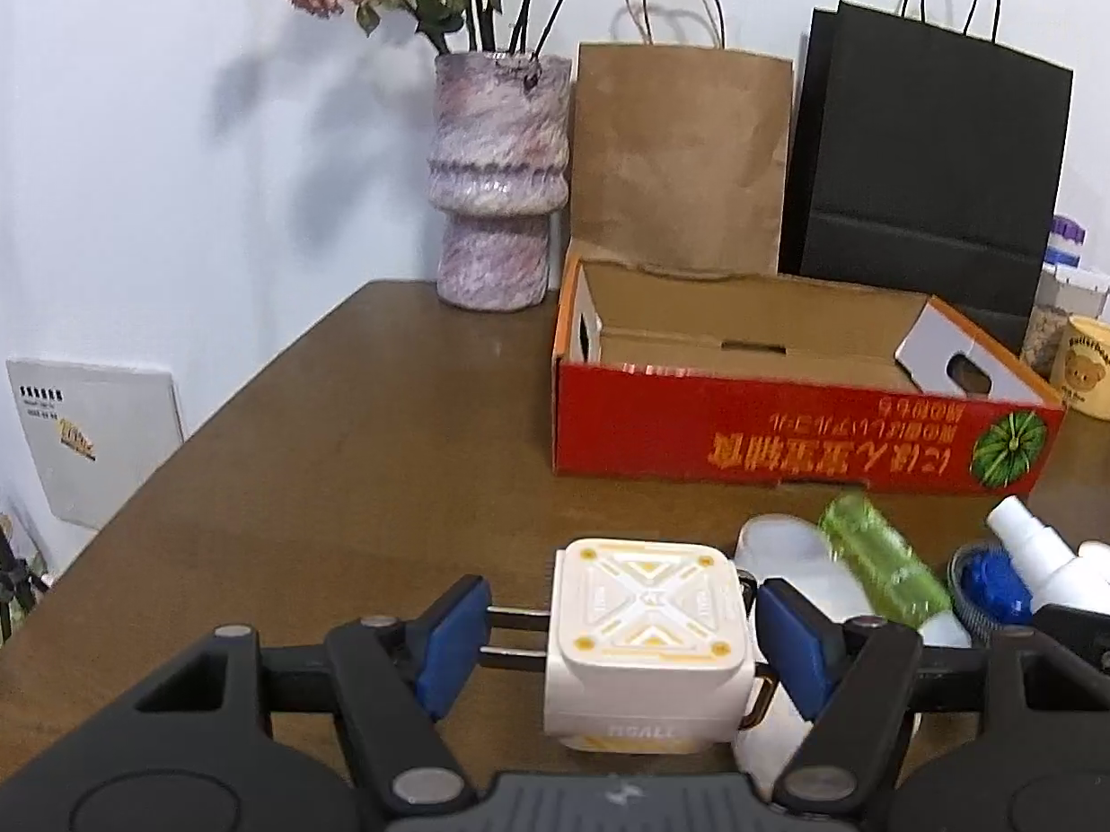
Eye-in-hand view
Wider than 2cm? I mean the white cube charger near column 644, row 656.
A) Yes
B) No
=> A
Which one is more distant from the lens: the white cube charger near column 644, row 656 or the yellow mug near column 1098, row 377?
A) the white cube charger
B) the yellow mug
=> B
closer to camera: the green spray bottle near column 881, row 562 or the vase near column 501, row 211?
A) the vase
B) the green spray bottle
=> B
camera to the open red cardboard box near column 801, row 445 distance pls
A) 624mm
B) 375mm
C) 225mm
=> B
